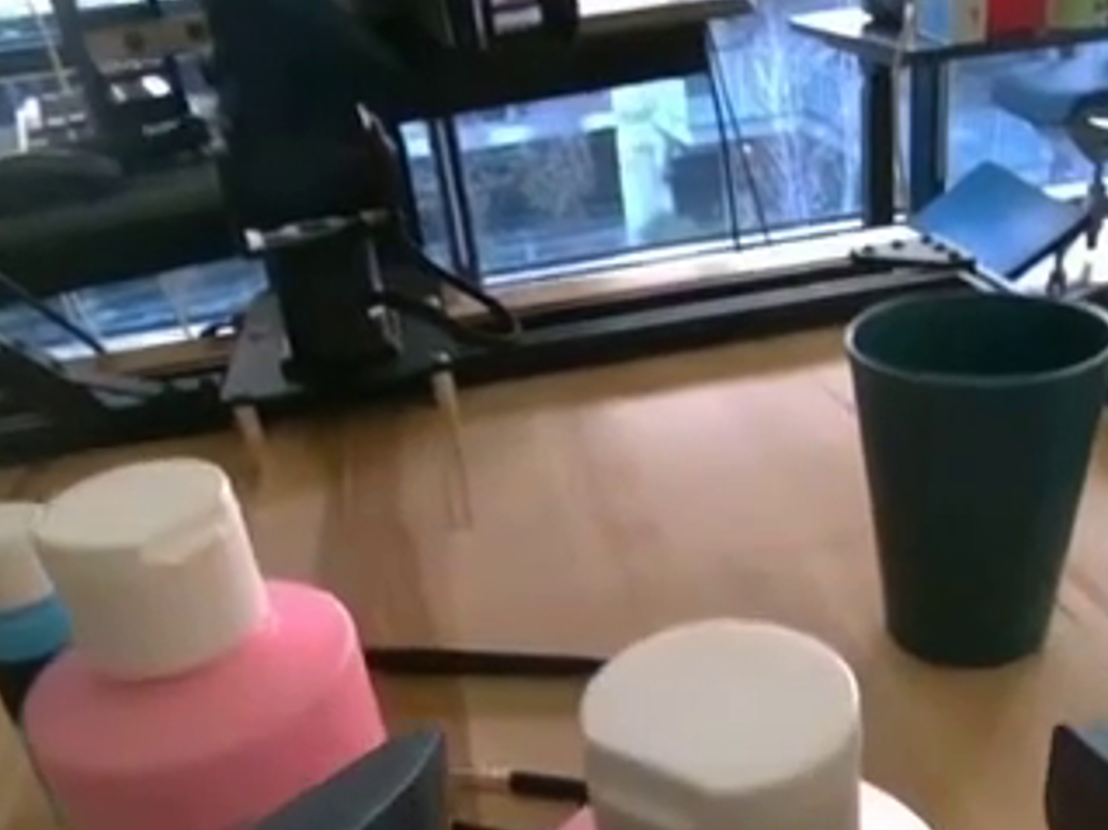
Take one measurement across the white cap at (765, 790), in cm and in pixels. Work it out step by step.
True size ≈ 2.4 cm
Edges: (592, 790), (859, 790)
Size in the image = 859 - 592 = 267 px
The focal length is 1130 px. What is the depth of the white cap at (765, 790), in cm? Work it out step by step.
Depth = focal length · true size / size in the image = 1130 · 2.4 / 267 = 10.2 cm
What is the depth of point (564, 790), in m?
0.337
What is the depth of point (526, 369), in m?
0.643
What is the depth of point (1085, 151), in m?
3.095
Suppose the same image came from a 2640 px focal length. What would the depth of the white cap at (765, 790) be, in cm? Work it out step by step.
Depth = focal length · true size / size in the image = 2640 · 2.4 / 267 = 23.7 cm
